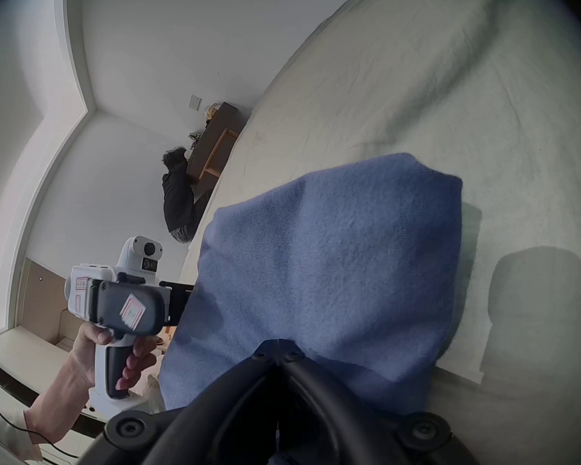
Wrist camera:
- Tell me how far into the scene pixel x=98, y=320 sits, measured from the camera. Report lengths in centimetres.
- That's 12.1 cm.
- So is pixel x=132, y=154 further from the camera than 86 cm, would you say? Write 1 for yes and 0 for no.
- 1
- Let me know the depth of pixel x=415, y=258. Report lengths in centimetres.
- Its depth is about 8.0 cm.
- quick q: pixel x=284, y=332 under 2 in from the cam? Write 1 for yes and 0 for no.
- 0
